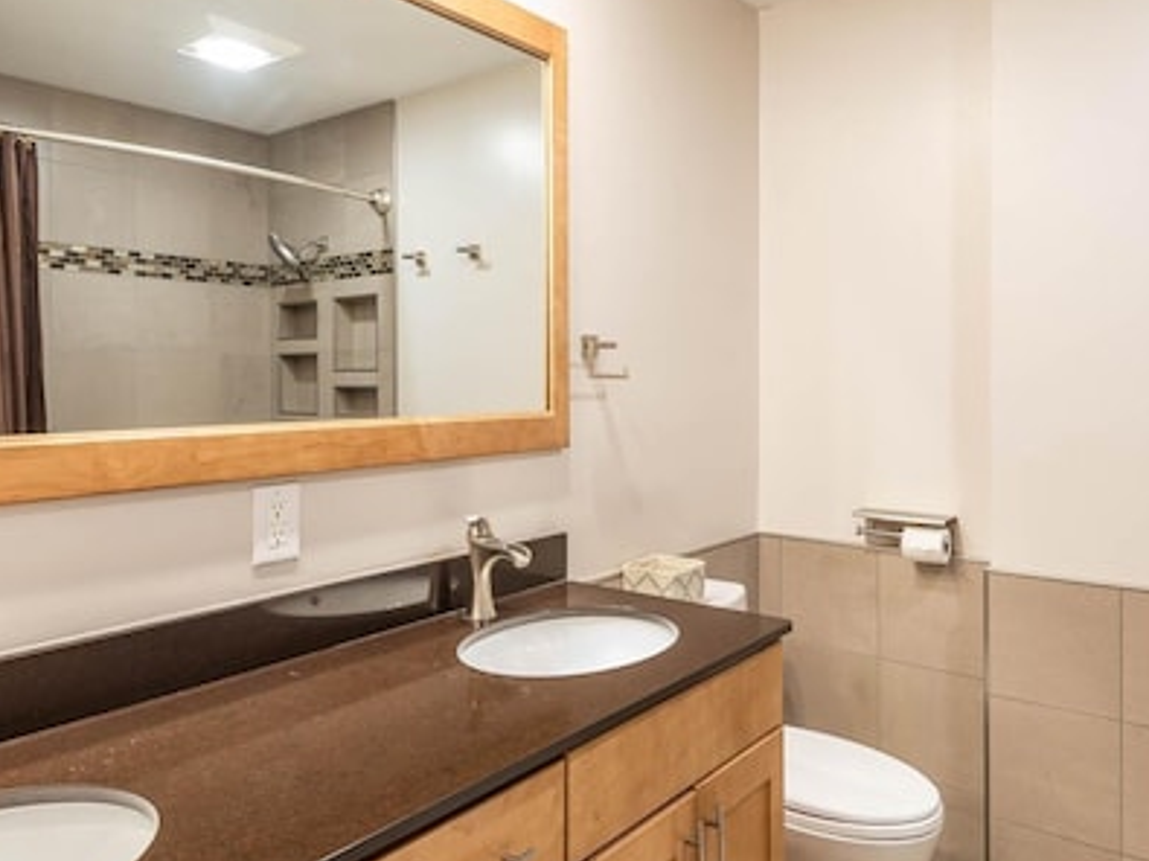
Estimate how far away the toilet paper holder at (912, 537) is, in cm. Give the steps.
Opposite edges: (855, 532), (958, 541)
Real size ≈ 28.2 cm
Size in the image = √((958 − 855)² + (541 − 532)²) = 103 px
Focal length ≈ 880 px
Distance = focal length × real size / size in the image = 880 × 28.2 / 103 = 240.9 cm
